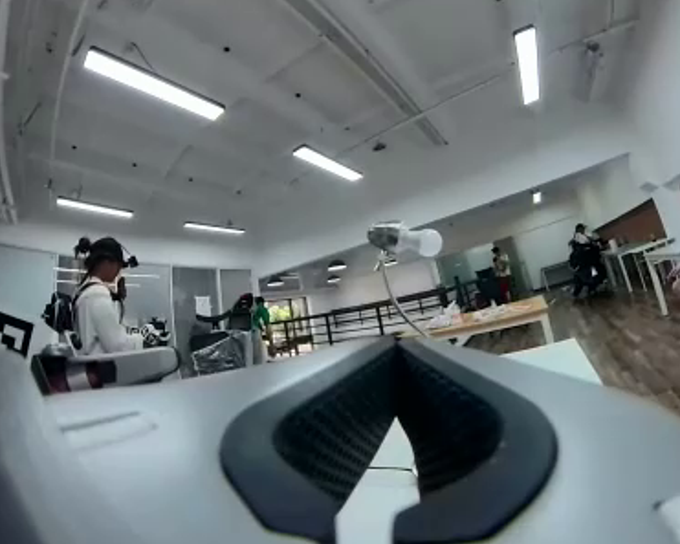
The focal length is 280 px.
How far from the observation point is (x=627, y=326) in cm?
217.1

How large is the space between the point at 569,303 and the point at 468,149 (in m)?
3.80

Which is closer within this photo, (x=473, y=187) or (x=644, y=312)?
(x=644, y=312)

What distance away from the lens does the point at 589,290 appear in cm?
398.8

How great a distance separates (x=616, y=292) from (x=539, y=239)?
1926 mm

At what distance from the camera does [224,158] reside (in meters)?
4.36

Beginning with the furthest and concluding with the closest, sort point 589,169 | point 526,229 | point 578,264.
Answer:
point 526,229 > point 578,264 > point 589,169

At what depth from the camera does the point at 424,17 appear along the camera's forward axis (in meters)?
1.79

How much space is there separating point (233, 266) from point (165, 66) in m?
4.54

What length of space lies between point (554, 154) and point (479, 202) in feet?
4.52

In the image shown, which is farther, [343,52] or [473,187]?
[473,187]

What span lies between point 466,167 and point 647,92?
280.6cm

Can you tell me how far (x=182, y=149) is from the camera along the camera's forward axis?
12.917ft

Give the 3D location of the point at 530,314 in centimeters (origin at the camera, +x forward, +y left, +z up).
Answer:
(165.6, -128.1, -35.5)

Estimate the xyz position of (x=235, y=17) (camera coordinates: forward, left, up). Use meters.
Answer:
(1.849, 1.108, 2.216)

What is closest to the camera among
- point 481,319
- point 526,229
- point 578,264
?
point 481,319

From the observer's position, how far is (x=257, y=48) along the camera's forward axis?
2.24 metres

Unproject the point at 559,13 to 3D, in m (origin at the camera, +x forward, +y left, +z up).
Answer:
(1.381, -2.113, 2.489)

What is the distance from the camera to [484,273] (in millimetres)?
4104

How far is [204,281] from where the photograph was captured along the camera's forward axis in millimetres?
6035

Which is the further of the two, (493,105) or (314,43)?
(493,105)

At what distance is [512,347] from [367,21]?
13.927 ft

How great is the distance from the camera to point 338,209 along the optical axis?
538.8cm
